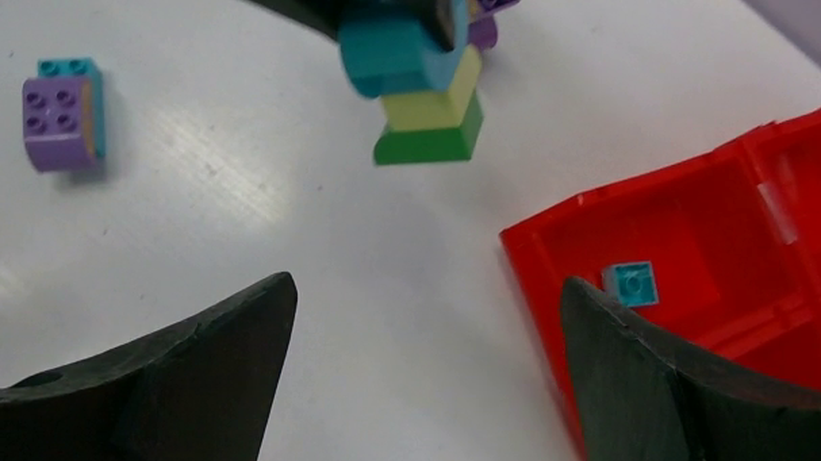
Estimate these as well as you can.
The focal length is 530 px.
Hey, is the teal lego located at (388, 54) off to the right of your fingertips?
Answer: nope
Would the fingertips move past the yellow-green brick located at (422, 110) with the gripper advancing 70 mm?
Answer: nope
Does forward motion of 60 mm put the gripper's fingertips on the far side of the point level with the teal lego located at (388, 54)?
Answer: nope
